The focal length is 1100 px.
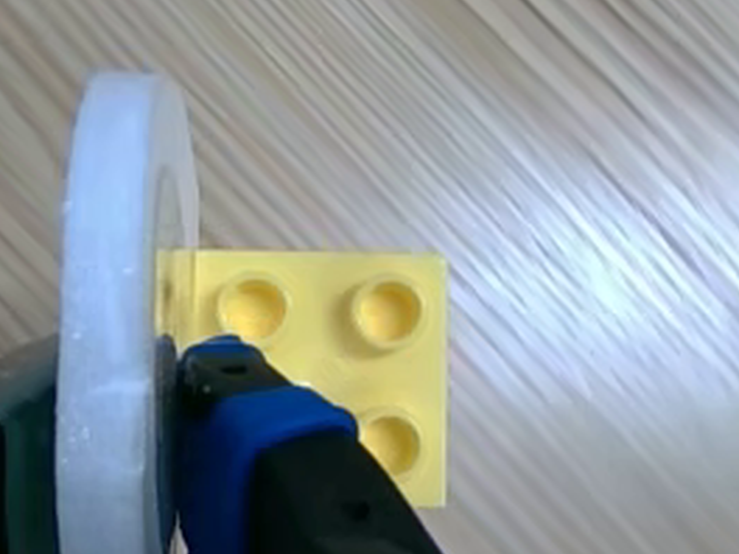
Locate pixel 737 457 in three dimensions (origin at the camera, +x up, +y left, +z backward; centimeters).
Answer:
(-3.4, -6.9, -21.4)

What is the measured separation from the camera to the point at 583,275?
214 mm

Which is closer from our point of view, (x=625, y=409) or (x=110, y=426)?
(x=110, y=426)

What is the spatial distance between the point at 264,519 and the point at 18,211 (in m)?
0.119

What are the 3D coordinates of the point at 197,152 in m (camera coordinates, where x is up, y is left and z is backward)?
(0.023, 0.033, -0.206)

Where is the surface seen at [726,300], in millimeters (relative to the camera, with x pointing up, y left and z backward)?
(-5, -68, -218)

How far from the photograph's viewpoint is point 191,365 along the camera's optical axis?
0.118 m

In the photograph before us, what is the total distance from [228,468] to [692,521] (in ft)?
0.442

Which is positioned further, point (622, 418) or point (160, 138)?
point (622, 418)

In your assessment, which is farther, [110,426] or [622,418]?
[622,418]

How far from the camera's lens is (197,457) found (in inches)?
4.34

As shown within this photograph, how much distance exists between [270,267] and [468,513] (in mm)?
78

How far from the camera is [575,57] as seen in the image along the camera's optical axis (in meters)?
0.220

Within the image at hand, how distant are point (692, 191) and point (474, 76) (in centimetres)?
4.8

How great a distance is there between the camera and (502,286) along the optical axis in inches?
8.33

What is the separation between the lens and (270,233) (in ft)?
0.677

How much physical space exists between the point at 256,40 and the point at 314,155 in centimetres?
2.5

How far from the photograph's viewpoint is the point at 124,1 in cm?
20.9

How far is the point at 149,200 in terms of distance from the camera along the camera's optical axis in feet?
0.323

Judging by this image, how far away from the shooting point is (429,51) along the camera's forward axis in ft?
0.709

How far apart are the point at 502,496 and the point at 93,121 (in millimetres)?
129
